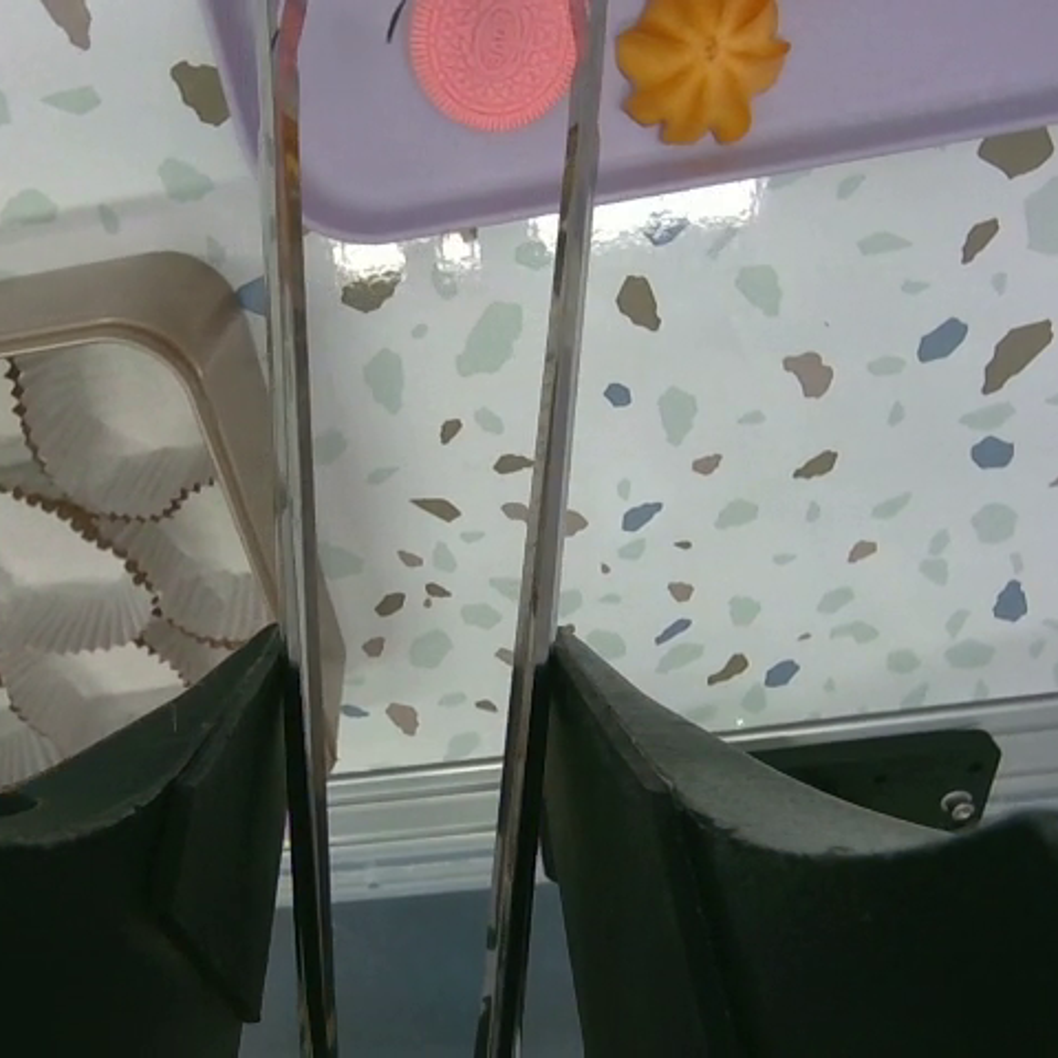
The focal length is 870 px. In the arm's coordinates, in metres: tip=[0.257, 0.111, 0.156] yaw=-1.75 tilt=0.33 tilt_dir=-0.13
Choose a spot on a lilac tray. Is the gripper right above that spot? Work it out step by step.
Lilac tray: pixel (884, 76)
Going straight down, the gripper lands at: (429, 355)
Gap right in the image ≈ 0.121 m
Gap up in the image ≈ 0.080 m
Image right, in the arm's axes = (cos(yaw), sin(yaw)) = (cos(-1.75), sin(-1.75)) = (-0.178, -0.984)
Image up, in the arm's axes = (-sin(yaw), cos(yaw)) = (0.984, -0.178)
Move = gap right · image right + gap up · image up = 0.121 · (-0.178, -0.984) + 0.080 · (0.984, -0.178) = (0.057, -0.133) m
Target = tip + move = (0.257, 0.111) + (0.057, -0.133) = (0.314, -0.022) m
Length of the move = √(0.057² + (-0.133)²) = 0.145 m
Lined up (within 0.02 m)? 0.145 ≥ 0.02, so no
